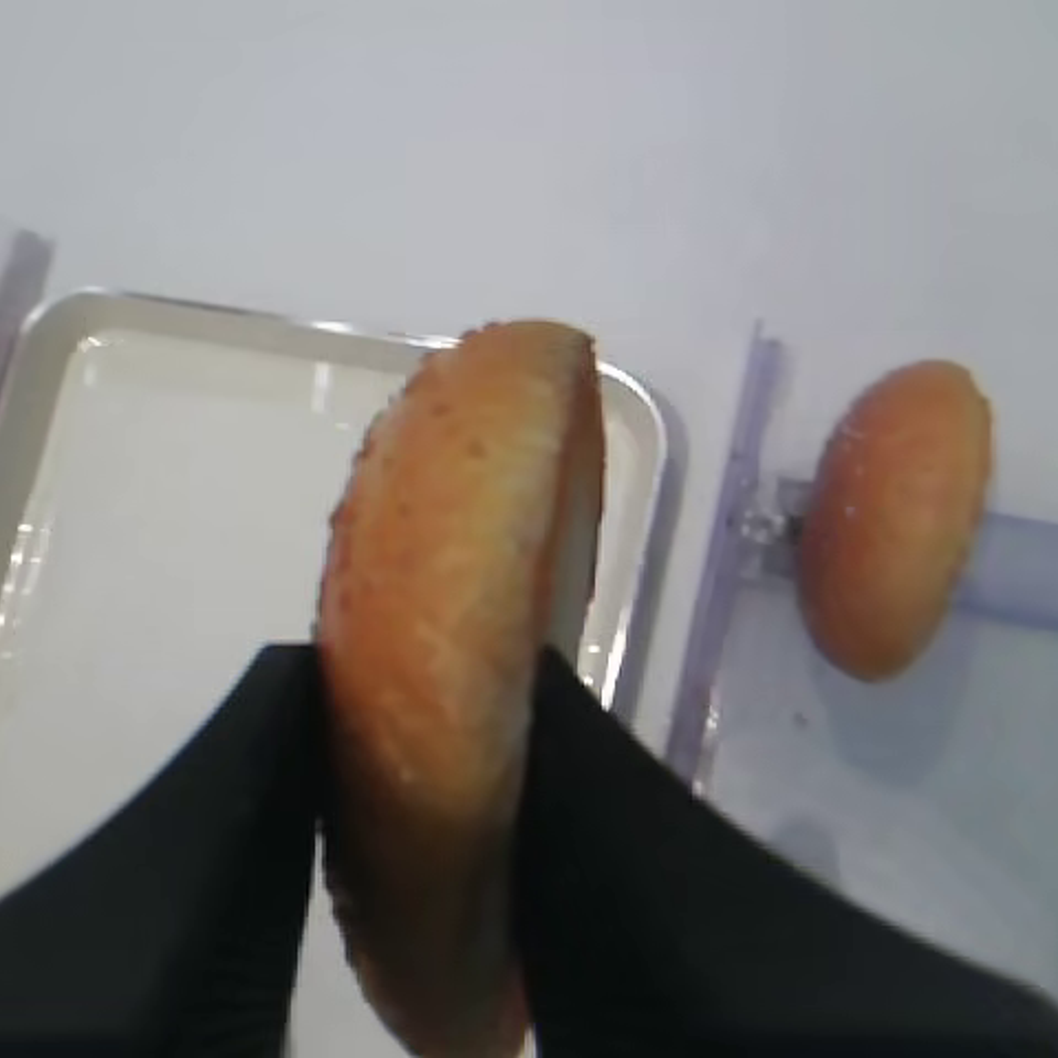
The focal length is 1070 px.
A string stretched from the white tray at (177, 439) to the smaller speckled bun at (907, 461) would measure 27 centimetres.
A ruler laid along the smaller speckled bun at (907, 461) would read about 9 centimetres.
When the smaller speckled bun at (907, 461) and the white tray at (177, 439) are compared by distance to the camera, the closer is the smaller speckled bun.
